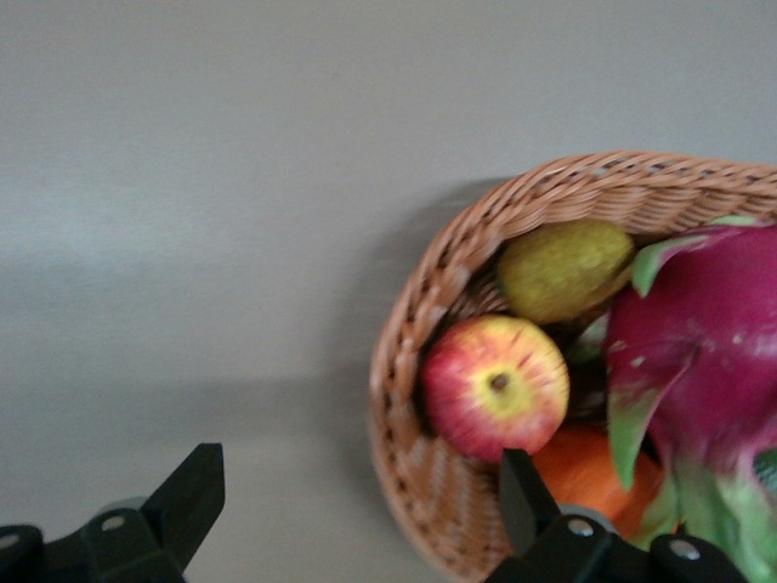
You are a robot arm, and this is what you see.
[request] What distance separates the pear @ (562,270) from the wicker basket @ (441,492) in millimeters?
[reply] Just about 131 millimetres.
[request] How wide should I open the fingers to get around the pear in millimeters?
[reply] I'd estimate 63 millimetres.
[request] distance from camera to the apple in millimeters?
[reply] Roughly 218 millimetres from the viewpoint.
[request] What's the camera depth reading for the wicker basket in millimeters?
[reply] Estimated at 249 millimetres.
